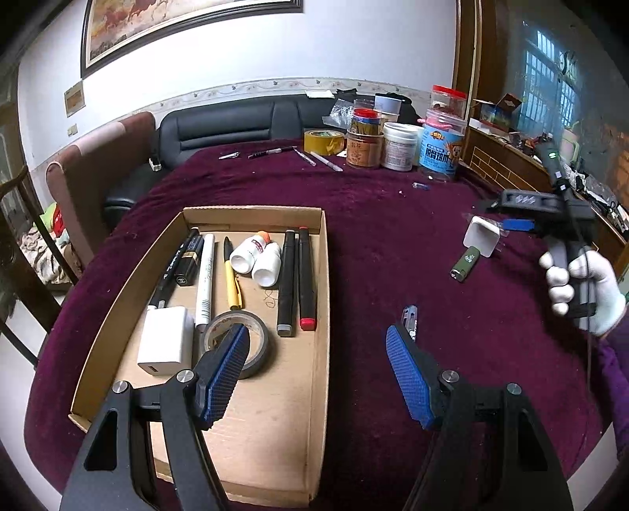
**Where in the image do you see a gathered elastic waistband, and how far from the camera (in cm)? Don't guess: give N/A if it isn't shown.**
N/A

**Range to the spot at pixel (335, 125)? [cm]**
126.7 centimeters

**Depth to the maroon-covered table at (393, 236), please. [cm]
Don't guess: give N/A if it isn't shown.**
32.6 centimeters

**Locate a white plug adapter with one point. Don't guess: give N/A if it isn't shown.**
(480, 236)

